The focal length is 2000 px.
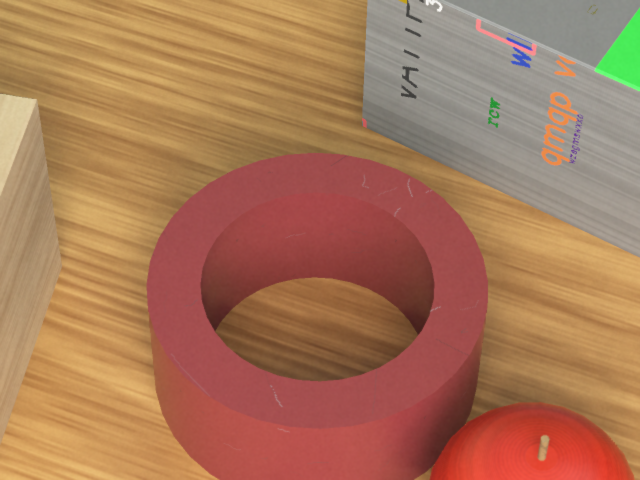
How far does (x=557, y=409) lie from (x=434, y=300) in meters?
0.058

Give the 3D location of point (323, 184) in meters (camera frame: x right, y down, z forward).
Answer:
(0.001, -0.019, 0.674)

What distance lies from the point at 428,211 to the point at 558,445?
0.105 meters

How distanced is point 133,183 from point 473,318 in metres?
0.158

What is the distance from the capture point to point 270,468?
0.637 metres

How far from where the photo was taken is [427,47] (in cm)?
69.9

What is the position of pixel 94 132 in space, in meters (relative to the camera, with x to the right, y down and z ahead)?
(-0.085, -0.040, 0.750)

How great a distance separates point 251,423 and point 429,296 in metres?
0.082

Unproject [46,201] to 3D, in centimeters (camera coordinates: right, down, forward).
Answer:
(-9.2, -1.3, 67.3)

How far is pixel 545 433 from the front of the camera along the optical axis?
0.601m

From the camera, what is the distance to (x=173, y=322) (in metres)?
0.638

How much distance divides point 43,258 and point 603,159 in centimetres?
19.5

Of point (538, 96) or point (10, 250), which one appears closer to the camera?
point (10, 250)

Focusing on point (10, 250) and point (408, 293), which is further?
point (408, 293)

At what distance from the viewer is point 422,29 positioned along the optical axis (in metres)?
0.694

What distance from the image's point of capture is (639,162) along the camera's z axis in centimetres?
68.0

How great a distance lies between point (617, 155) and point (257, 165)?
12.3 centimetres

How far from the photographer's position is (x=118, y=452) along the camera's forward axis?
0.664 m

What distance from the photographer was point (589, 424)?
24.09 inches

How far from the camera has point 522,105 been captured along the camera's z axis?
693 mm

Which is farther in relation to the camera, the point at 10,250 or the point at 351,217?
the point at 351,217
